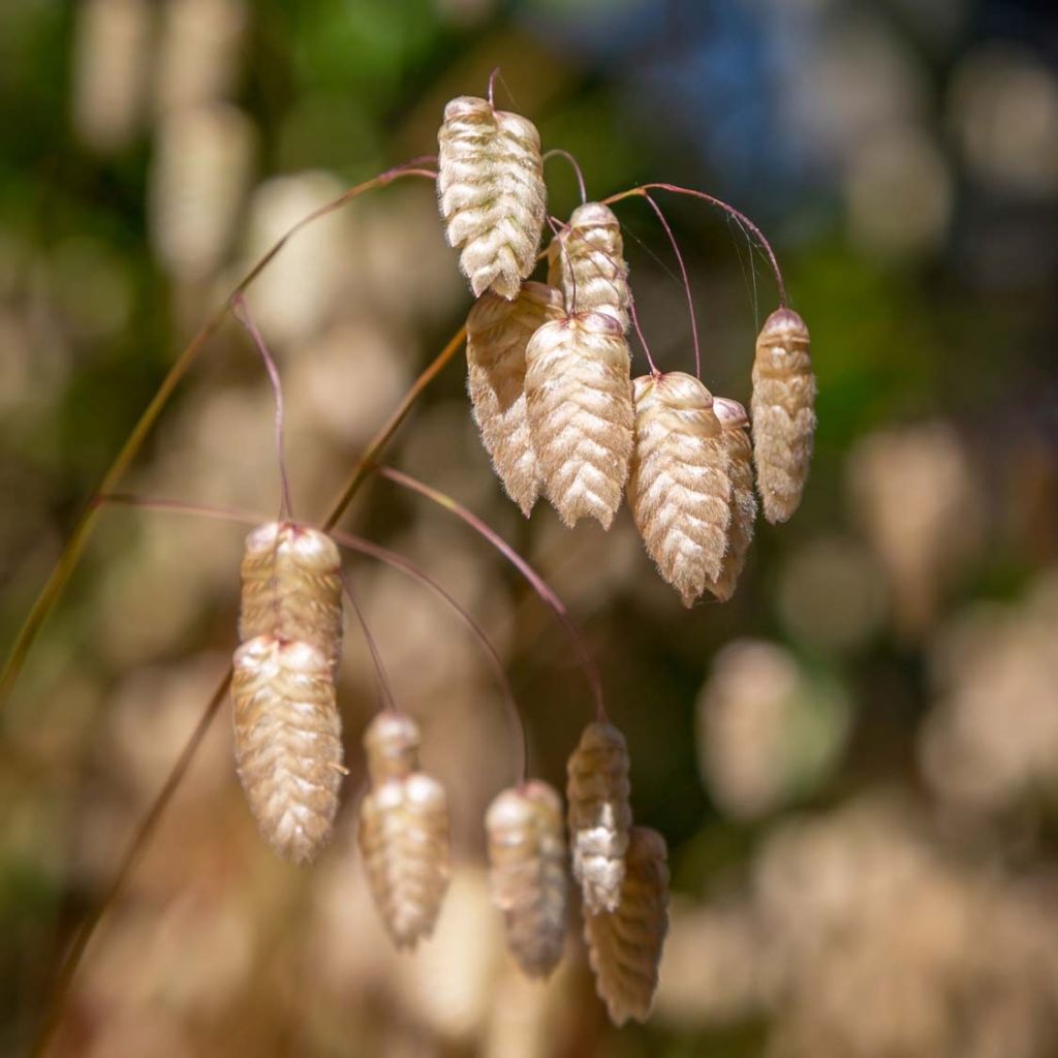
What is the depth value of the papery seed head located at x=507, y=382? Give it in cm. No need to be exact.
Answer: I'd estimate 15 centimetres.
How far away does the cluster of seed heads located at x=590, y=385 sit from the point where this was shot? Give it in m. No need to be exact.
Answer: About 0.14 metres.
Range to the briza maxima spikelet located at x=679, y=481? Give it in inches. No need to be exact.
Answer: It's 6 inches away.
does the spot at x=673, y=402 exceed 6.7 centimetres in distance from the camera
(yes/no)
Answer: yes
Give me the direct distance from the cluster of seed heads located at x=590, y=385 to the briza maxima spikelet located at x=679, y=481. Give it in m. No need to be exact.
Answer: It's about 0.01 metres.
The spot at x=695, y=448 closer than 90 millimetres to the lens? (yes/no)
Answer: no
